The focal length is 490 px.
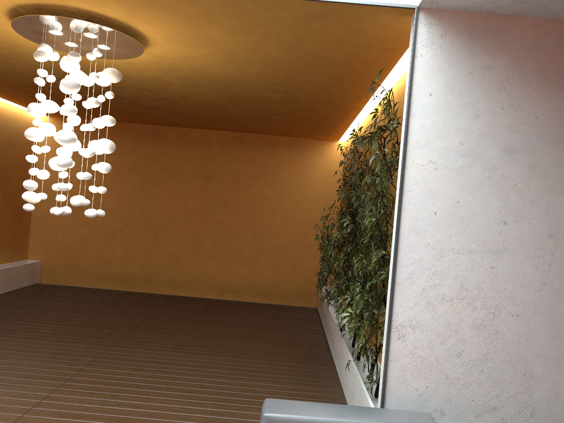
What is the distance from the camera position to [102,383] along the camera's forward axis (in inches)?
171

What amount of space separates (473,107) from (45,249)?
26.3ft

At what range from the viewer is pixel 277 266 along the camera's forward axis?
8.73 meters

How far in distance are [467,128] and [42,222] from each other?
7.96 meters

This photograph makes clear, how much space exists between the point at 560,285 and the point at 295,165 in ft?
19.8

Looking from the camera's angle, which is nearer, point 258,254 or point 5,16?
point 5,16

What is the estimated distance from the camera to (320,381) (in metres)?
4.87

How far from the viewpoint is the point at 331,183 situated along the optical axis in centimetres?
872

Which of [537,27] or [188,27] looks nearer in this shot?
[537,27]

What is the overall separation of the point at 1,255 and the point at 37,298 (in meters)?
1.12

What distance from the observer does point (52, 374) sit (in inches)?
175

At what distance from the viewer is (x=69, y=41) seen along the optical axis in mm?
4056

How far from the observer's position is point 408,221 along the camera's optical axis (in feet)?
9.88

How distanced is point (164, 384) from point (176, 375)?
26cm

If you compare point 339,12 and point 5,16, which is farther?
point 5,16

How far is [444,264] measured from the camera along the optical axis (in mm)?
3010

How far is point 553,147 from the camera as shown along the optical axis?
9.85 feet

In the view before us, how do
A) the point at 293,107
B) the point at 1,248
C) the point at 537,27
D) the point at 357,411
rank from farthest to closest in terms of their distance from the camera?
the point at 1,248
the point at 293,107
the point at 537,27
the point at 357,411

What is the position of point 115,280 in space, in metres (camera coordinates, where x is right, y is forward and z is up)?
(-2.99, 8.76, -1.23)

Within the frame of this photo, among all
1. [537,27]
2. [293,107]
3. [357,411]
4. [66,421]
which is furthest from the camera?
[293,107]

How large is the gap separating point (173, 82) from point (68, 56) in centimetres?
169

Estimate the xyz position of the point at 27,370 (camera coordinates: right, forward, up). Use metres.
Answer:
(-2.34, 4.49, -1.46)

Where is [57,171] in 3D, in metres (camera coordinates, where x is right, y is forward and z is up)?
(-4.04, 8.77, 0.72)
